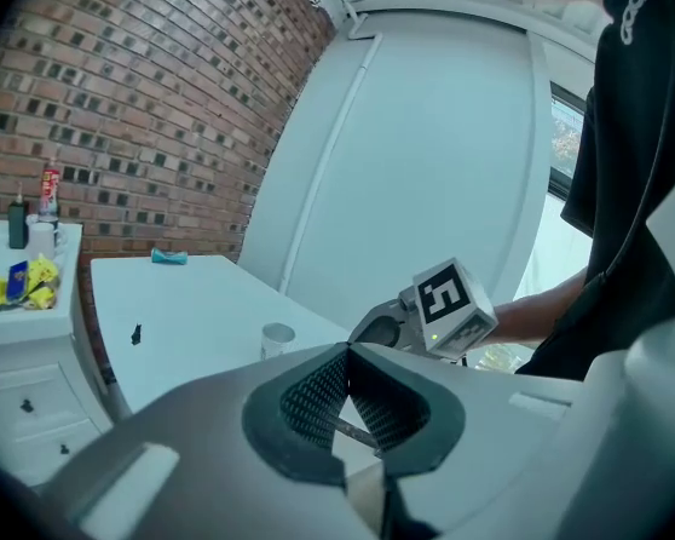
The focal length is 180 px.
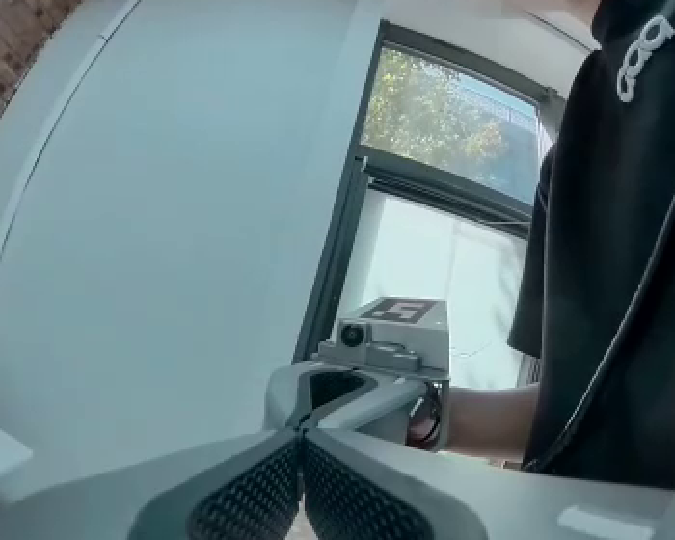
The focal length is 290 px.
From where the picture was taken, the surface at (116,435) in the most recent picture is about 552 mm away.
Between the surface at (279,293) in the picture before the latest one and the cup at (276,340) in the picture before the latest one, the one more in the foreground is the cup at (276,340) in the picture before the latest one.
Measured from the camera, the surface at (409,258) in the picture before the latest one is 731 mm away.
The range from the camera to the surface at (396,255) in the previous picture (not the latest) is 751 mm.
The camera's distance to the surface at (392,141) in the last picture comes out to 1088 mm.
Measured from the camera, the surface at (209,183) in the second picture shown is 715 mm away.
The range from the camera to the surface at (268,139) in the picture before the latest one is 915 mm.
